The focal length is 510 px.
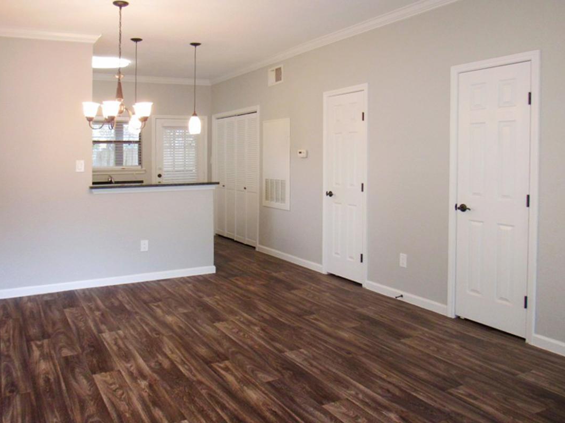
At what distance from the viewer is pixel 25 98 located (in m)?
4.85

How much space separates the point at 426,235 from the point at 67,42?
3863mm

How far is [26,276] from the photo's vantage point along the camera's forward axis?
16.1 feet

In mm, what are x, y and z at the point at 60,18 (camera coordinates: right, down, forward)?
(-1958, -1708, 4511)

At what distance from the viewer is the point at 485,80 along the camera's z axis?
379cm

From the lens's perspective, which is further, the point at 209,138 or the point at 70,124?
the point at 209,138

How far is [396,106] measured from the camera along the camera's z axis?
4616 mm

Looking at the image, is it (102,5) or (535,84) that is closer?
(535,84)

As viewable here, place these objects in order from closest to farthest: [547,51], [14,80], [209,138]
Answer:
[547,51] → [14,80] → [209,138]

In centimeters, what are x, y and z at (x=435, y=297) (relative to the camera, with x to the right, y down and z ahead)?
(130, 73, 434)

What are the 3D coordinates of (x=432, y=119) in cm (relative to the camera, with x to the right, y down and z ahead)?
(125, -77, 426)

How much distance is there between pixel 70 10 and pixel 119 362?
2.98 metres

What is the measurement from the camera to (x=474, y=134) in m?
3.92

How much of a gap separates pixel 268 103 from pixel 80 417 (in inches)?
193

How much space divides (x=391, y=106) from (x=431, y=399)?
277 centimetres

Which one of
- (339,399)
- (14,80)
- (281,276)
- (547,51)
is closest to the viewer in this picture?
(339,399)

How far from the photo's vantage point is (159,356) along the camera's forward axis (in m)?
3.37

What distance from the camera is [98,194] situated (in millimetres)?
5179

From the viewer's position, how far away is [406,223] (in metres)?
4.59

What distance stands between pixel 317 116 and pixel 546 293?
3.09 meters

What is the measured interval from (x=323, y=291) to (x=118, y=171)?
14.3ft

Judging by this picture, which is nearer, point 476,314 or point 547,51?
point 547,51

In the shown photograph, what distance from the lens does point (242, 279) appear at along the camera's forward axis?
551 centimetres
